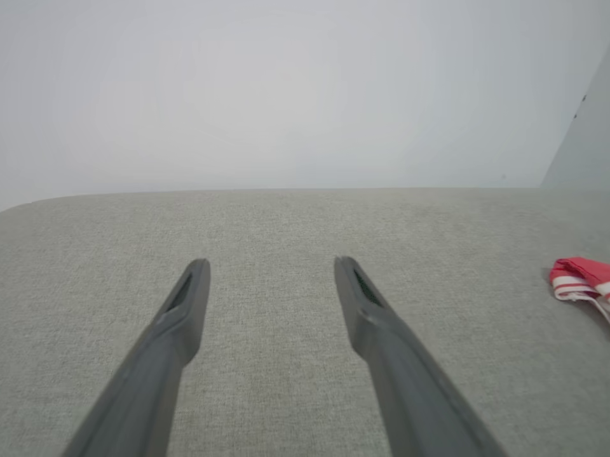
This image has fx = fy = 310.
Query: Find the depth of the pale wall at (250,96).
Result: about 0.529 metres
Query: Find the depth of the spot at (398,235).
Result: about 0.349 metres
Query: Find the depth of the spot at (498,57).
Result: about 0.580 metres
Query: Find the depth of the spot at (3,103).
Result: about 0.450 metres
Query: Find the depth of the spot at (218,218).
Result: about 0.365 metres
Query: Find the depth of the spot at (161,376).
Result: about 0.065 metres
